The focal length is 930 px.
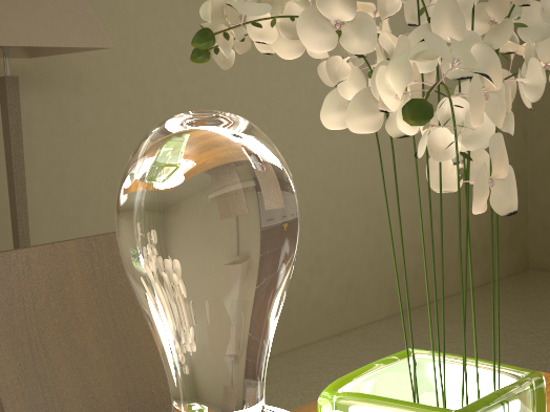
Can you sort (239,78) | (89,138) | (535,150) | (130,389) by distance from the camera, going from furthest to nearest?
(535,150) → (239,78) → (89,138) → (130,389)

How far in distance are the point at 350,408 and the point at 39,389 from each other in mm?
965

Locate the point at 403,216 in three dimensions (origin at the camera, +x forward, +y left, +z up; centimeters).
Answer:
(535, -74, -6)

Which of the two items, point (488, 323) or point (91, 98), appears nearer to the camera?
point (91, 98)

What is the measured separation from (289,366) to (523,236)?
2.70m

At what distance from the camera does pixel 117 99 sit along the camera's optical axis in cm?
380

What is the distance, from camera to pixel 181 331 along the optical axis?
0.25m

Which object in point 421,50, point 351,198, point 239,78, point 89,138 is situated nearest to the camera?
point 421,50

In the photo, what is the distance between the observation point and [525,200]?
254 inches

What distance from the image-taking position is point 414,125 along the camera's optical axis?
0.41m

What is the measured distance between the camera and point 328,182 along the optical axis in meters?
4.83

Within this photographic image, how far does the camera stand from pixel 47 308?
1500 millimetres

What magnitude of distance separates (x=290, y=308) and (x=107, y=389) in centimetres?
314

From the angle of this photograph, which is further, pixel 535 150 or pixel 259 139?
pixel 535 150

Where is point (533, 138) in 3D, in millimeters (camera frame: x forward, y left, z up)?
(6409, -1781, 462)

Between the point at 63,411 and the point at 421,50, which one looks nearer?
the point at 421,50

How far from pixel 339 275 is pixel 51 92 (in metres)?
1.98

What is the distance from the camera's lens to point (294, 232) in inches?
10.0

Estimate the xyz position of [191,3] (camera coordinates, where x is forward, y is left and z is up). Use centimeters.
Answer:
(408, 36, 88)

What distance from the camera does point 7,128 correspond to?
3066mm

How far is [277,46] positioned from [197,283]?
0.40m

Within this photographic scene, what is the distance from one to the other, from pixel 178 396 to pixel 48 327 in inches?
50.7

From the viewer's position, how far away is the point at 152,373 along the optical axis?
1.61 m
